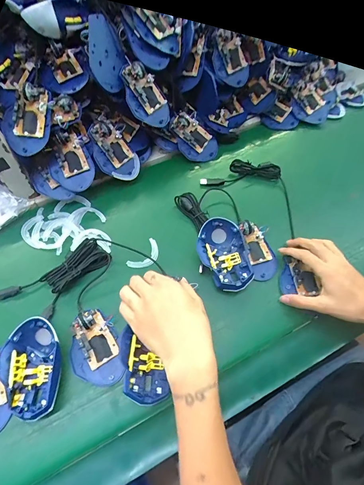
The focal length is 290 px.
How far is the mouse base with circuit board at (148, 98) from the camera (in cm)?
50.2
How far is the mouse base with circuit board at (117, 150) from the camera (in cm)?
52.4
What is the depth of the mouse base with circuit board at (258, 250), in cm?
49.0
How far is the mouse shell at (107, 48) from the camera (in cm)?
46.7
